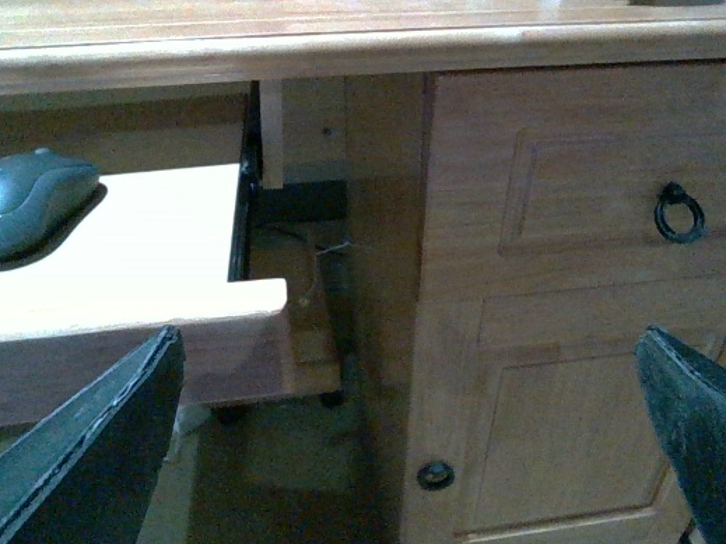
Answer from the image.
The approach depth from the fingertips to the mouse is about 15 cm.
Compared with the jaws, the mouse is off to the left.
